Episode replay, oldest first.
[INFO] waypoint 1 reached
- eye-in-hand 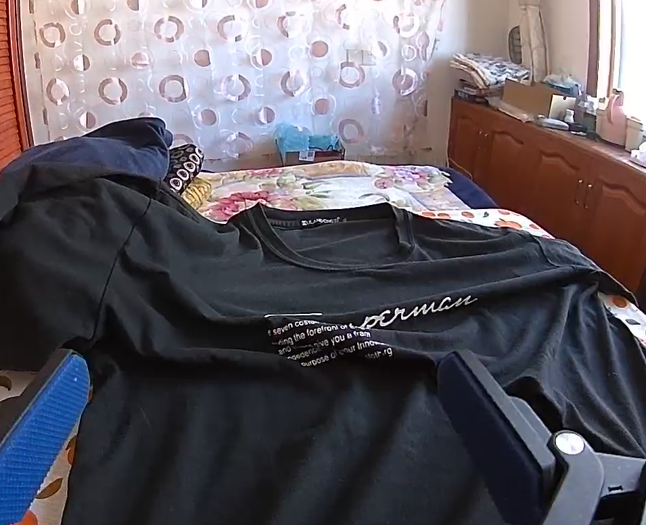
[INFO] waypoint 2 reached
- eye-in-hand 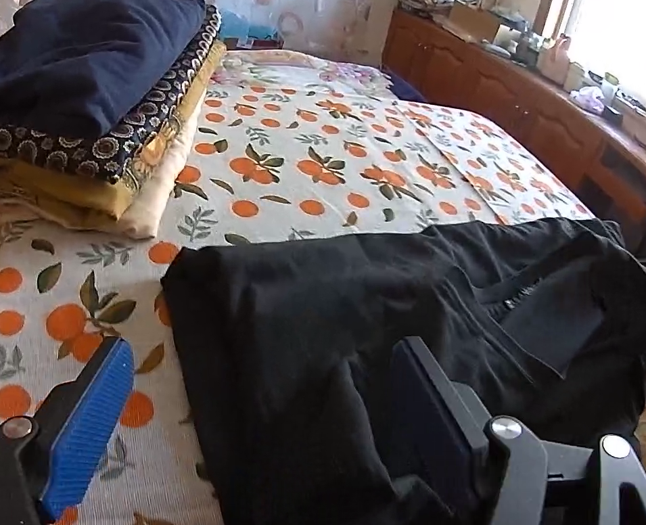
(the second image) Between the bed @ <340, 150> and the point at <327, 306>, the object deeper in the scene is the bed @ <340, 150>.
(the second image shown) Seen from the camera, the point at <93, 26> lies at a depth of 228 millimetres.
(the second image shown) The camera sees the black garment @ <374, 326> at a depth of 225 millimetres.
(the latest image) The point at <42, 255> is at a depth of 218 millimetres.
